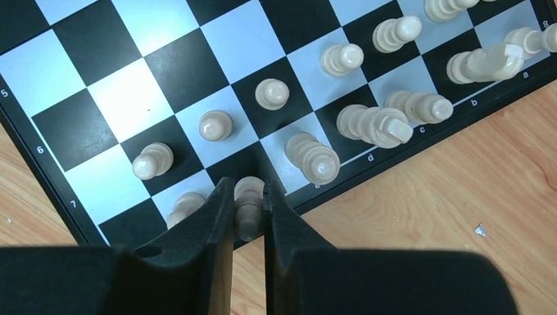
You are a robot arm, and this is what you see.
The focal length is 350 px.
> Which sits in front relative to the camera, pixel (322, 20) or pixel (403, 288)? Reply in plain English.
Pixel (403, 288), it seems.
> Which sits in front relative to the camera, pixel (236, 128) or pixel (310, 143)? Reply in plain English.
Pixel (310, 143), it seems.
> Which sits in front relative to the camera, pixel (232, 222) or pixel (63, 38)? Reply in plain English.
Pixel (232, 222), it seems.
> Looking at this photo, what's the depth of pixel (139, 67) (centimeters)? Reply in plain English.
Looks like 17 centimetres.
> Estimate the distance that separates pixel (139, 67) and pixel (236, 128). Answer in centimeters. Reply in plain English.
Approximately 6 centimetres.
> If I drew a straight line from pixel (63, 38) to pixel (310, 143), how long would it be (centimeters)? Reply in plain English.
About 13 centimetres apart.
